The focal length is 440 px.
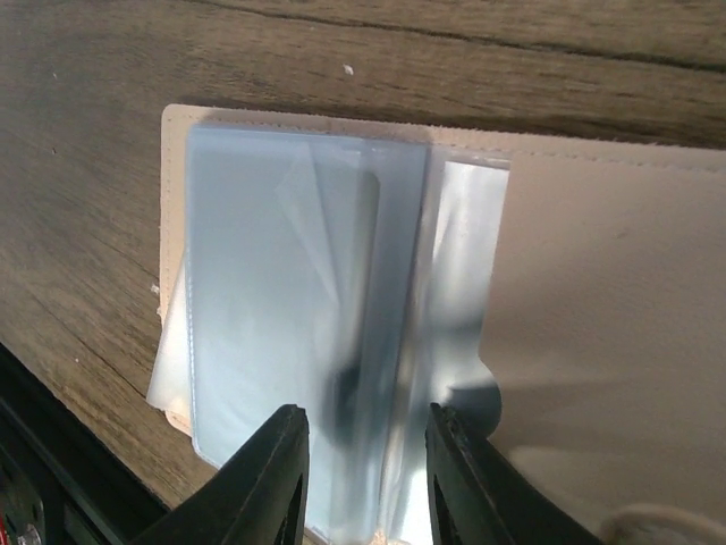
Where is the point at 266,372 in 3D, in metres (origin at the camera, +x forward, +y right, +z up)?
(0.106, -0.023, -0.024)

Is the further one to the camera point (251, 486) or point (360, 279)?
point (360, 279)

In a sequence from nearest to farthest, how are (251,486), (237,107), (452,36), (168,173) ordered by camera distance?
1. (251,486)
2. (452,36)
3. (237,107)
4. (168,173)

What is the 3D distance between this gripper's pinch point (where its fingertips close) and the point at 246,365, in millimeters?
35

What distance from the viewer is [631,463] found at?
0.078 metres

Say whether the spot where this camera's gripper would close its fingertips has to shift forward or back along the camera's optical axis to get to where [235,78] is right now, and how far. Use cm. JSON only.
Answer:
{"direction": "forward", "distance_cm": 2.0}

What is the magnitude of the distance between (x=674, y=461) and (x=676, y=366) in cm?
1.7

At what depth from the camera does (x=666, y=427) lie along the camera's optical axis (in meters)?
0.074

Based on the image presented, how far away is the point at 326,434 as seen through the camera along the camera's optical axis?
9.9 cm

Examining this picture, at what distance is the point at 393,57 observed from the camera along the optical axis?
90 millimetres

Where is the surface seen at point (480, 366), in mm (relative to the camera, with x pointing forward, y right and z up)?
(86, 23, -18)

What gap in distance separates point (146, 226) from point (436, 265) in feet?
0.359

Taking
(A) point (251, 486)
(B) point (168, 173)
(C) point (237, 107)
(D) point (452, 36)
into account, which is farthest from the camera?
(B) point (168, 173)

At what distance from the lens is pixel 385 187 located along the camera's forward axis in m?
0.083

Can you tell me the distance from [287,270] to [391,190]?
30mm

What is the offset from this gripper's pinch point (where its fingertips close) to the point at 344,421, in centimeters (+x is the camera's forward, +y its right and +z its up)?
(0.2, -0.5, 0.2)

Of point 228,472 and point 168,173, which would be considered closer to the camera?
point 228,472

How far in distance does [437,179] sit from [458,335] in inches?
1.19

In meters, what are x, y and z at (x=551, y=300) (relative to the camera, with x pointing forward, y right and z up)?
(0.079, 0.034, -0.005)

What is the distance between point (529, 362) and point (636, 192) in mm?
35

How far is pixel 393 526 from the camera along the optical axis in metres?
0.103

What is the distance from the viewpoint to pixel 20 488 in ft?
0.799

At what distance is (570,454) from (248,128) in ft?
0.316

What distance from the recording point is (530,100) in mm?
77

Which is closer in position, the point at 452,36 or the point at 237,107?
the point at 452,36

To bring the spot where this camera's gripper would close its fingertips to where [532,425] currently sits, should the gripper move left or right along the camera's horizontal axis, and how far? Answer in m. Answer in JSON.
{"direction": "right", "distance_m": 0.031}

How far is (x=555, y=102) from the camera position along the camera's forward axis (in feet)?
0.247
